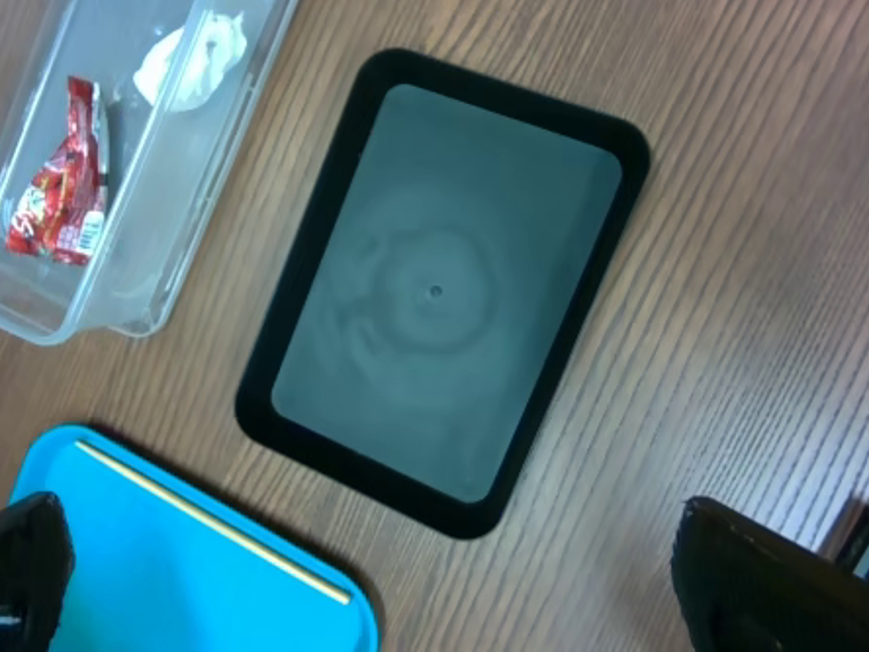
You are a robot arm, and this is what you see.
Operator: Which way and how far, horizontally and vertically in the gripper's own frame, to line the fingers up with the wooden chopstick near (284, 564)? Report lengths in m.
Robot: left 0.061 m; down 0.291 m
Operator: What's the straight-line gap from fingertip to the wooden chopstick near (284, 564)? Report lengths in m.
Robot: about 0.395 m
